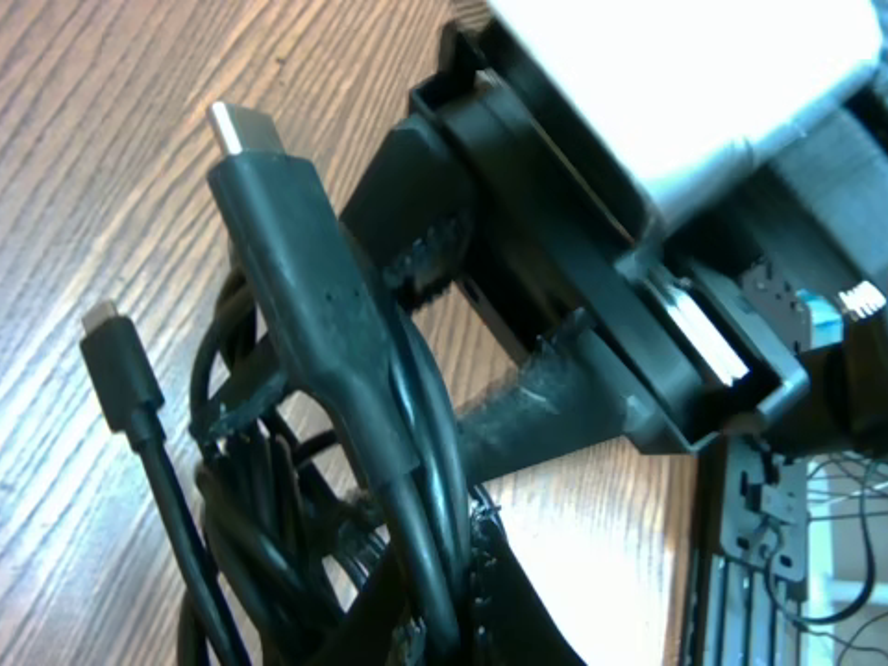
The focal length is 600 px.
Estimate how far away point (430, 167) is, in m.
0.113
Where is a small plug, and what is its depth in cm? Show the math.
Pixel: (130, 396)
Endpoints: (94, 387), (151, 364)
Span in the image = sqrt((151 - 94)^2 + (387 - 364)^2) = 61 px
True span ≈ 1.3 cm
Distance from the camera = focal length * true span / span in the image = 600 * 1.3 / 61 = 12.8 cm
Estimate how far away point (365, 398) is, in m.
0.077
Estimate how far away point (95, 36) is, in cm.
30.9
